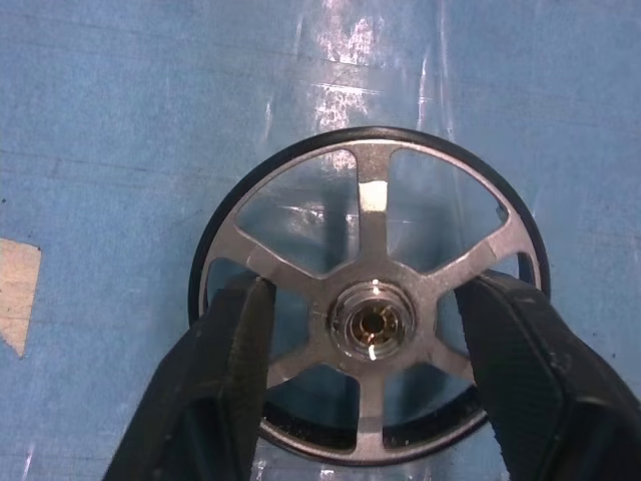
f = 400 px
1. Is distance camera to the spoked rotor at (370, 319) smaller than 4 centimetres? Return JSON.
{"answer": false}
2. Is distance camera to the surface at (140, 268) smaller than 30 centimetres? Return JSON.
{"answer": true}
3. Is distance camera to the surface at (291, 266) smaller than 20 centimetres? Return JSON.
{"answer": true}
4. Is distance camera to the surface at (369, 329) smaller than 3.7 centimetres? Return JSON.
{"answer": false}
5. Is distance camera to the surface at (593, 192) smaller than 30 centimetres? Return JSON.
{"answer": true}
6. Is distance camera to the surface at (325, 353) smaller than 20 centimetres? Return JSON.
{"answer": true}
